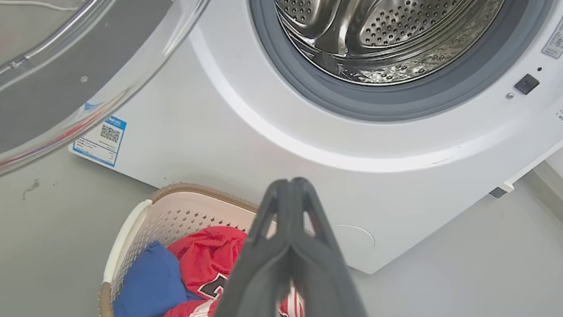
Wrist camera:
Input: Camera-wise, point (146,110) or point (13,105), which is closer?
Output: It's point (13,105).
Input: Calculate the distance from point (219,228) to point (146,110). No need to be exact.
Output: I get 21 cm.
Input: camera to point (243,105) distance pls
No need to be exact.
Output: 52 cm.
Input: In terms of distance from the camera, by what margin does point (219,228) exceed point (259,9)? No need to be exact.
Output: Approximately 13 cm.
